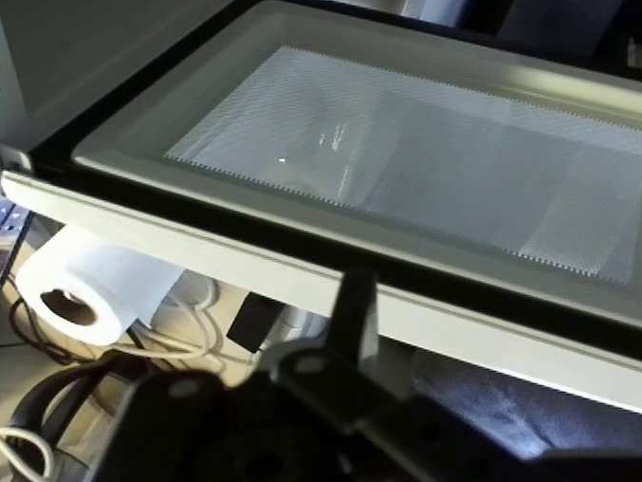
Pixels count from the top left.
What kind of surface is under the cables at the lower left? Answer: A light tan surface
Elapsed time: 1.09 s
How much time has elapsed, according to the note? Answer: The elapsed time is 1.09 s.
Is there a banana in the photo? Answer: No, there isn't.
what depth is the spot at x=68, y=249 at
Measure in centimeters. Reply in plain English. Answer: From the lens, the spot at x=68, y=249 is about 53.0 cm away.
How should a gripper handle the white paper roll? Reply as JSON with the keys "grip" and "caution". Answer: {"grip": "hold it gently around the outside or by the cardboard core", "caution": "avoid crushing the roll or tearing the loose paper"}
